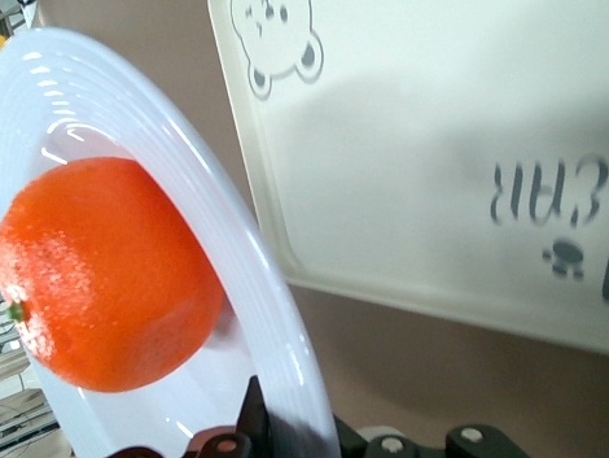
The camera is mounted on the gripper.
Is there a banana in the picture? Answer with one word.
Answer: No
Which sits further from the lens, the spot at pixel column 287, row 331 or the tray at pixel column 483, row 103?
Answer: The tray at pixel column 483, row 103 is further away.
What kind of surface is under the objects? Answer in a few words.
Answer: A plain brownish tabletop
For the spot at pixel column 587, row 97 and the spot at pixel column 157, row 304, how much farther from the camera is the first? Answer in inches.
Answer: 1.9 inches.
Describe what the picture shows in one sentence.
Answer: A robot gripper is at the rim of a white plate holding an orange fruit, next to a pale tray decorated with a cartoon bear face, a paw print and lettering.
